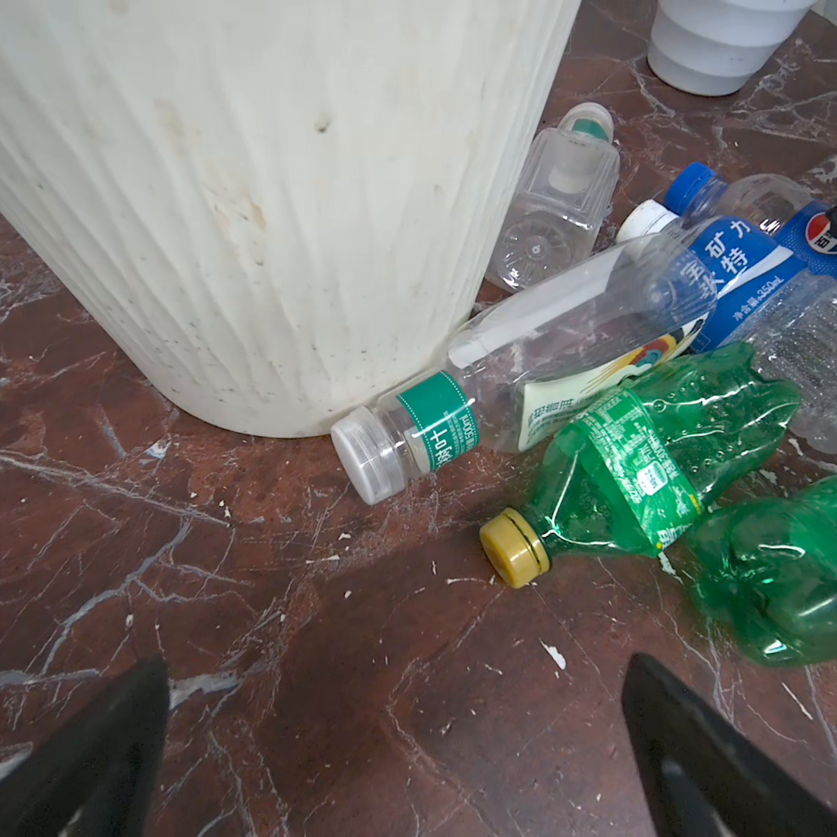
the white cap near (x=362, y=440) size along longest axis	3.8 centimetres
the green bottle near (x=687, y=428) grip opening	6.6 centimetres
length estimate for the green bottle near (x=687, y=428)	15.0 centimetres
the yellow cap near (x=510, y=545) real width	2.2 centimetres
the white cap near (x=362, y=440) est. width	2.3 centimetres
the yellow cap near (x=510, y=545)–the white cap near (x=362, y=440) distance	7.7 centimetres
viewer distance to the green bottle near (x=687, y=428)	21.9 centimetres
